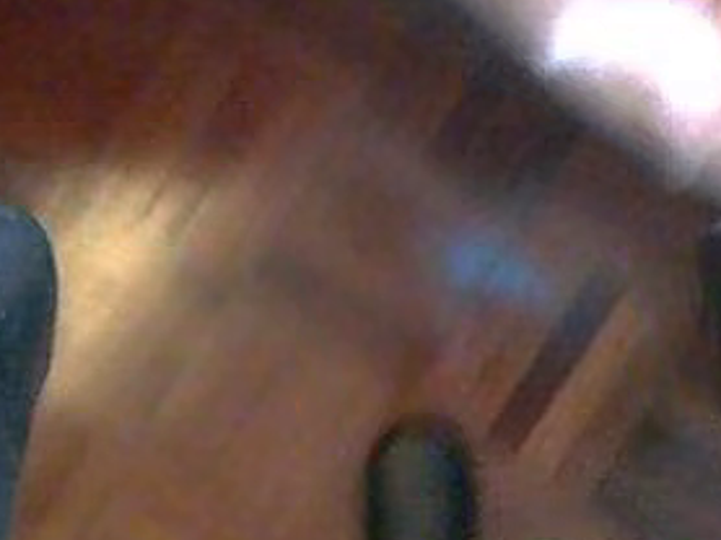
pixel (320, 424) z-depth ... 62 cm
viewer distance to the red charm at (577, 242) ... not in the image
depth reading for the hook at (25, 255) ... not visible
